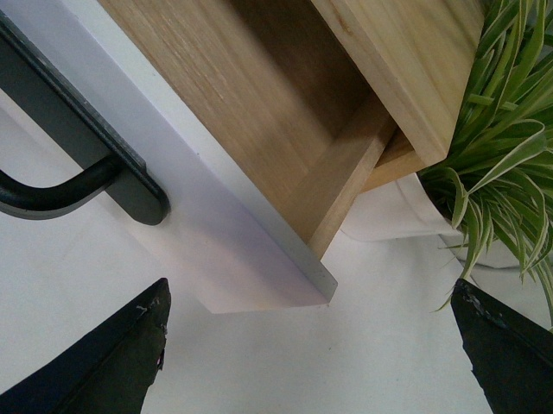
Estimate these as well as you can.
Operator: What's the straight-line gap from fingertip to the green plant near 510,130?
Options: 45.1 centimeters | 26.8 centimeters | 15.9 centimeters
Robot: 26.8 centimeters
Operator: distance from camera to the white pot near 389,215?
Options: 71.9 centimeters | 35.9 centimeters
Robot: 35.9 centimeters
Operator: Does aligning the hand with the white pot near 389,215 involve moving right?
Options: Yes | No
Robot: Yes
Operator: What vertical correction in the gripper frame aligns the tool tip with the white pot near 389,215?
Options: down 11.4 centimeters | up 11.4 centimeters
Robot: down 11.4 centimeters
